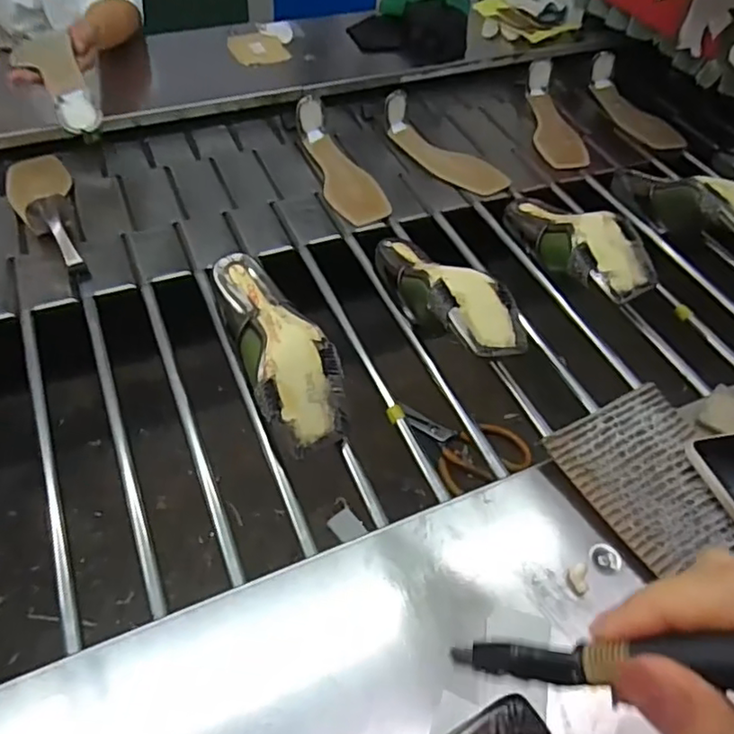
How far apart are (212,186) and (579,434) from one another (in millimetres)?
580

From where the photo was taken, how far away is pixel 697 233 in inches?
31.81

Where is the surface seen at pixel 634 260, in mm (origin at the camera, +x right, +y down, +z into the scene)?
(289, -115, 663)

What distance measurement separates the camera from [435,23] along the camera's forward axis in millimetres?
1005

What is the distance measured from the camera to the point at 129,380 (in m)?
0.782

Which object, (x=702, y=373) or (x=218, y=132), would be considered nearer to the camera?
(x=702, y=373)

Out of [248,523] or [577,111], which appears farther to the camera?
[577,111]

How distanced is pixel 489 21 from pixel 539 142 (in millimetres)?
310

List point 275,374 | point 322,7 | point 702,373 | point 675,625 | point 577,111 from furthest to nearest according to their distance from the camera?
point 322,7 > point 577,111 > point 702,373 > point 275,374 > point 675,625

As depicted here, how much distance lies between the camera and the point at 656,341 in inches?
27.50

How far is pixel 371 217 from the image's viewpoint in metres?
0.803

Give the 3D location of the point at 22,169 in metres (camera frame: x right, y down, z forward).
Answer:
(-0.458, -0.263, 0.819)

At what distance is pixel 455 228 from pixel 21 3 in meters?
0.739

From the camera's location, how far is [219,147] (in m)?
0.885

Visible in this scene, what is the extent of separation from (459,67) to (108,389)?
0.767 m

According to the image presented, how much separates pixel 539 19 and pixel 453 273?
2.292ft

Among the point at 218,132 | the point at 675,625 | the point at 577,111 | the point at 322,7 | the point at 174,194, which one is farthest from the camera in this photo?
the point at 322,7

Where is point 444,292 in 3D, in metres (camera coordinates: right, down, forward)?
(0.077, -0.073, 0.607)

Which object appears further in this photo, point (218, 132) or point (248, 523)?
point (218, 132)

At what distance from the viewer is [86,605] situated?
25.51 inches

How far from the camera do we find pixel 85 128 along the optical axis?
71.4 cm

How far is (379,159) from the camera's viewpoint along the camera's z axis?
0.892 metres

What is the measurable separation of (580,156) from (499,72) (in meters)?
0.227
